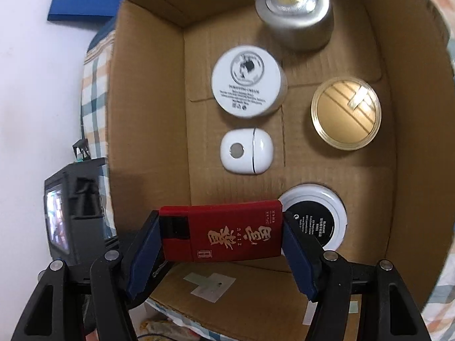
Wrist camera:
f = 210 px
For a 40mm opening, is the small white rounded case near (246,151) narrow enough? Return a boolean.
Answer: false
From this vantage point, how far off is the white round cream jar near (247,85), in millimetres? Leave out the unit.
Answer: 174
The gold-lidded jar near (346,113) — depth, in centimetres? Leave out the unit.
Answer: 14.3
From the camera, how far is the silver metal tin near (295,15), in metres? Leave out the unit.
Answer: 0.126
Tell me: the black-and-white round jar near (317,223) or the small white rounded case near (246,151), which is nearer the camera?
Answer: black-and-white round jar
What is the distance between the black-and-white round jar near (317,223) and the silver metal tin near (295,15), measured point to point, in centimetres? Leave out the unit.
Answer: 17.6
